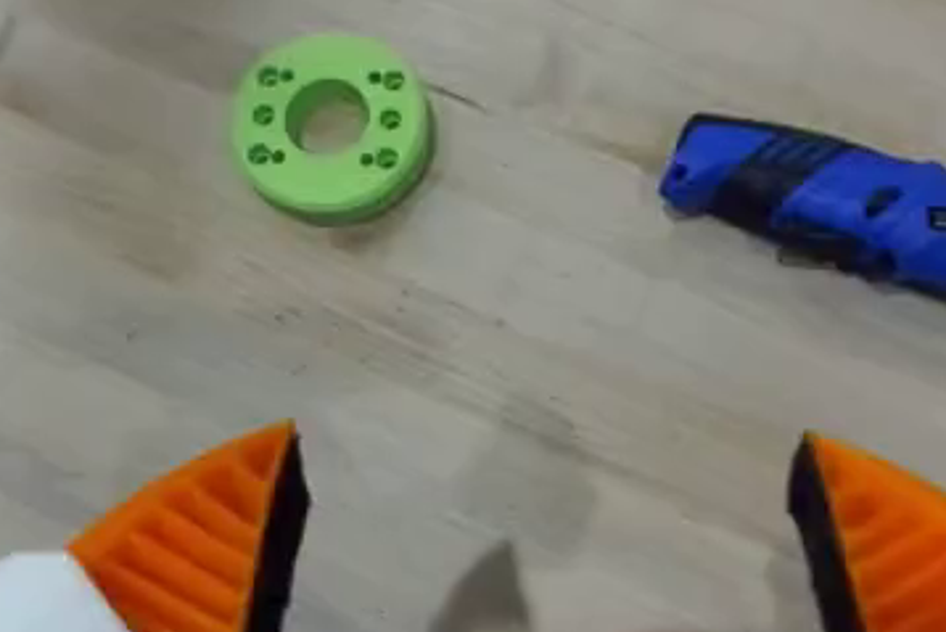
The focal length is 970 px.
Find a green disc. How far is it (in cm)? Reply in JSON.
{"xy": [344, 186], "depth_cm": 42.6}
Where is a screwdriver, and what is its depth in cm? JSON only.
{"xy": [865, 212], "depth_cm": 39.9}
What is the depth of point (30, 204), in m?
0.450
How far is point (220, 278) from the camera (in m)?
0.439
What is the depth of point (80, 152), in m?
0.455
